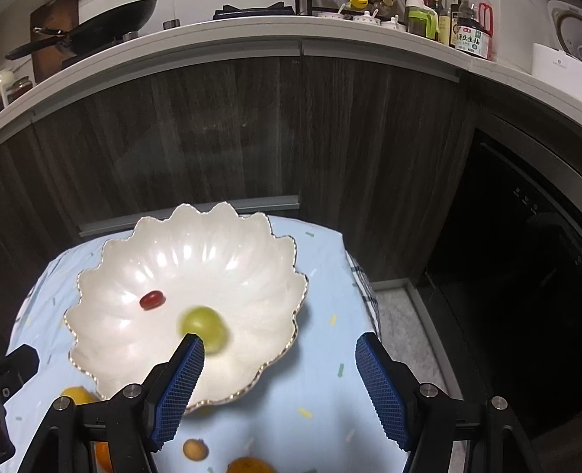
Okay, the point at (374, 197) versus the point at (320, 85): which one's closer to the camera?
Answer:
The point at (320, 85), I think.
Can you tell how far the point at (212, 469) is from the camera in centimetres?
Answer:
16.6 cm or so.
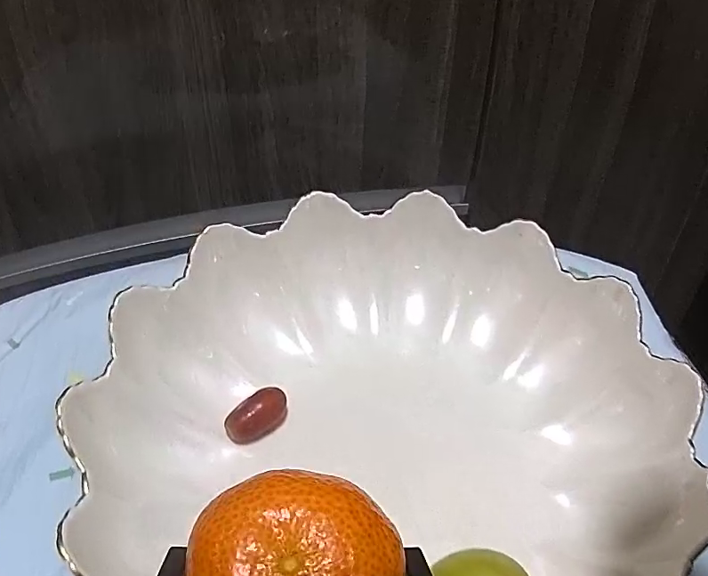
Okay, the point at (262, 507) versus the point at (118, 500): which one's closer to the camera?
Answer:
The point at (262, 507), I think.
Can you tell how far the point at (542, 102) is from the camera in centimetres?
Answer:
50.9 cm or so.
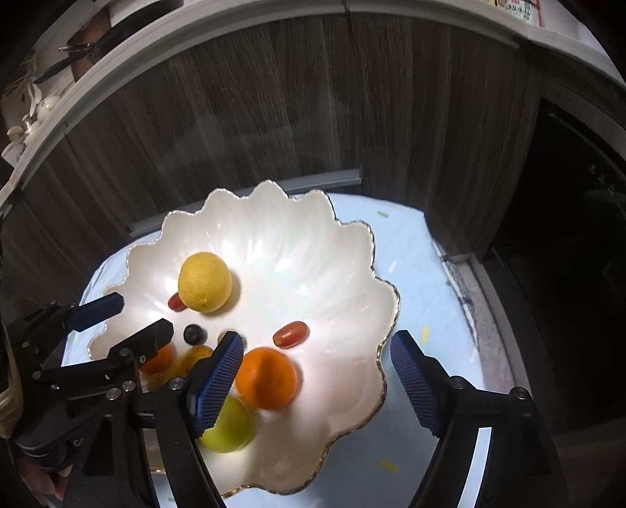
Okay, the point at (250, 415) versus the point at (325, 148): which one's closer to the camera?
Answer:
The point at (250, 415), I think.
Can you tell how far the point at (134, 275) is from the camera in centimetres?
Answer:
21.7 cm or so.
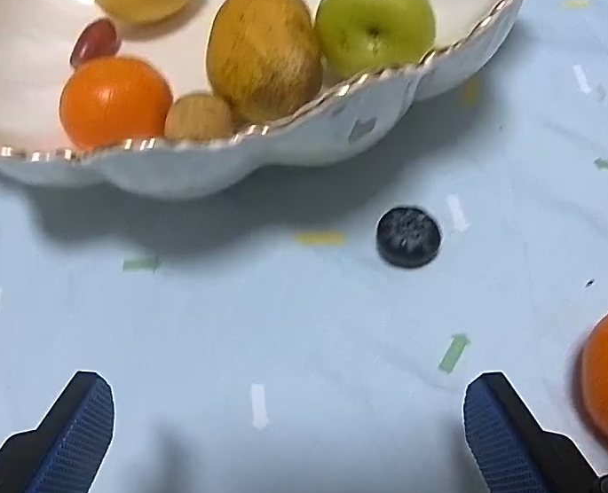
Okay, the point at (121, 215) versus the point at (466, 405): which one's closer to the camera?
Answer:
The point at (466, 405), I think.
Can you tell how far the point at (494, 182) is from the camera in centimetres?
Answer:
19.6 cm or so.
